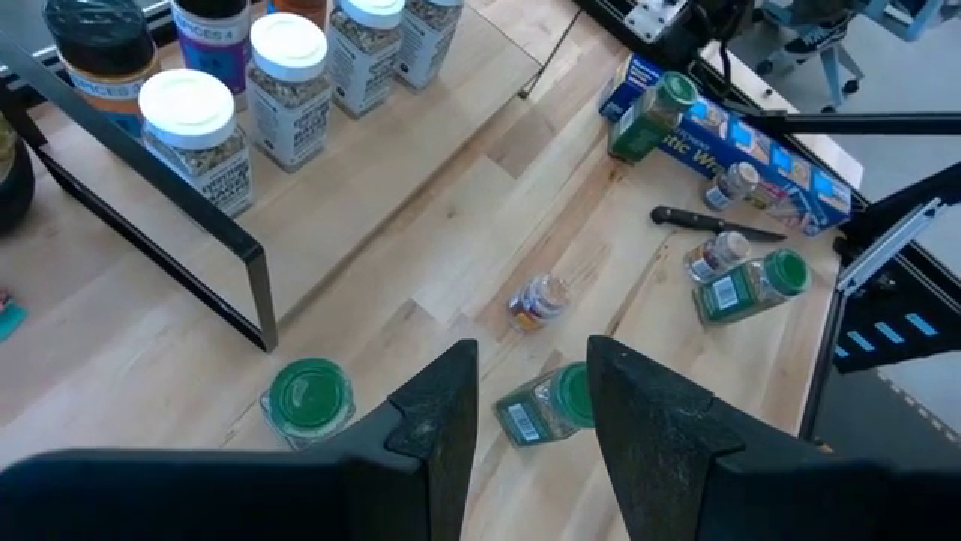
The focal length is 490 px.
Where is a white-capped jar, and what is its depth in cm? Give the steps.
Pixel: (289, 87)
Endpoints: (248, 95), (329, 88)
Size in the image = sqrt((329 - 248)^2 + (95 - 88)^2) = 81 px
Real size ≈ 5.3 cm
Depth = focal length * real size / size in the image = 490 * 5.3 / 81 = 32.1 cm
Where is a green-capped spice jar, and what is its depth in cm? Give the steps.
Pixel: (545, 411)
Endpoints: (536, 377), (560, 438)
Size in the image = sqrt((560 - 536)^2 + (438 - 377)^2) = 66 px
Real size ≈ 4.5 cm
Depth = focal length * real size / size in the image = 490 * 4.5 / 66 = 33.4 cm
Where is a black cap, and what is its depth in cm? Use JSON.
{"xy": [98, 27], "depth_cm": 25.5}
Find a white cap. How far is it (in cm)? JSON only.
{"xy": [185, 99], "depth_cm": 25.9}
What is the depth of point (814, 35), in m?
2.261
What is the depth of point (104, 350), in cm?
33.0
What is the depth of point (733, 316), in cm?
50.7
